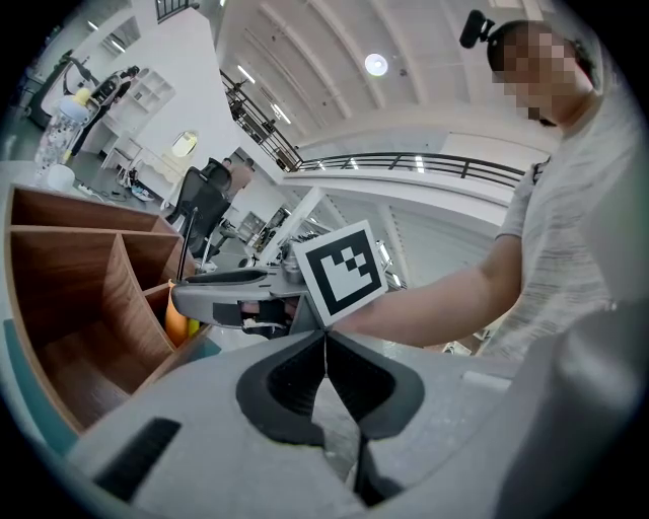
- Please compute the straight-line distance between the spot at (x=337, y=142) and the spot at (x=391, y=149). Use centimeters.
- 180.7 cm
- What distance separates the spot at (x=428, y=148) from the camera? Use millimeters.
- 2834 mm
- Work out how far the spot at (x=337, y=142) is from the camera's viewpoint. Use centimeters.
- 431.9 cm
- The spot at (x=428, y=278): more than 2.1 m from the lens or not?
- Yep
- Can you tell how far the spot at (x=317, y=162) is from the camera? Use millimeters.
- 4638 mm
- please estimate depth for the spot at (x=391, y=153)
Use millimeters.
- 2724 mm
